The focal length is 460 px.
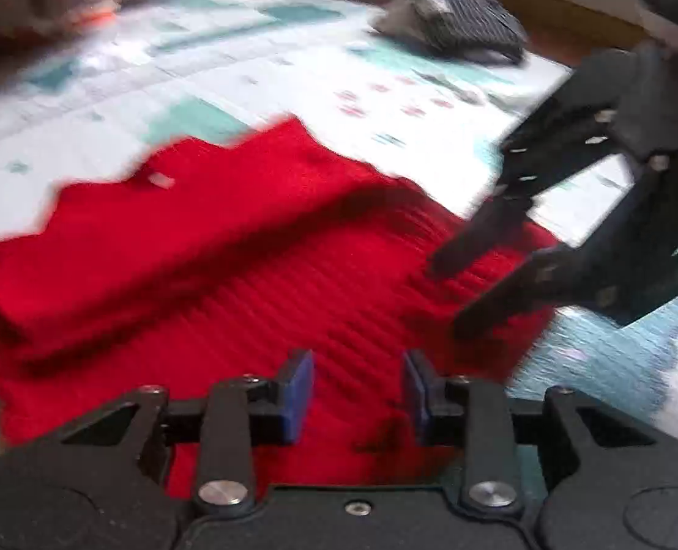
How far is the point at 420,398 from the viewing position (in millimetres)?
109

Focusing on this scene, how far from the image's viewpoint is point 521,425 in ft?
0.299

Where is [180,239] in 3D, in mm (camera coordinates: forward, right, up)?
(225, -82, 18)

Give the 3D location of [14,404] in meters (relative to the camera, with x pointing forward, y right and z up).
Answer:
(0.155, -0.142, -0.058)

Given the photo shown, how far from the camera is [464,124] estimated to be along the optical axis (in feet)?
1.460

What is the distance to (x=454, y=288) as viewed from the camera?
227 mm

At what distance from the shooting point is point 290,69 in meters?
0.547

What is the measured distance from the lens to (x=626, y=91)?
152 millimetres

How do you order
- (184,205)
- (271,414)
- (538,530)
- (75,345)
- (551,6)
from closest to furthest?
1. (538,530)
2. (271,414)
3. (75,345)
4. (184,205)
5. (551,6)

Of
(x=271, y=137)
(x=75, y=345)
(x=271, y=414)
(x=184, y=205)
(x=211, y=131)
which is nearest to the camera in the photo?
(x=271, y=414)

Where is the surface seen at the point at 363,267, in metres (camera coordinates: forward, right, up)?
(0.250, 0.014, 0.004)

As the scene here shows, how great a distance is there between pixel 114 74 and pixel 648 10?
2.044 ft

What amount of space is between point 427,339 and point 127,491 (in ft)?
0.557

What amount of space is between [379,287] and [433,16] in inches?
22.82

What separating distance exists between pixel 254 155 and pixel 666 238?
0.820 feet

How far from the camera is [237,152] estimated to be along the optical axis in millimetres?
299

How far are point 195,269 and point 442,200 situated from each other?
7.63 inches

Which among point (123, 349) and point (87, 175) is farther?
point (87, 175)

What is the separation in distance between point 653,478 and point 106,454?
3.55 inches

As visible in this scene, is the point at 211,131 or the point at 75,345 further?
the point at 211,131

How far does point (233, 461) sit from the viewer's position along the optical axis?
0.072 metres

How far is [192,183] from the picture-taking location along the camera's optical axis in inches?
10.53

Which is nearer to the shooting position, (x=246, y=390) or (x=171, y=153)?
(x=246, y=390)
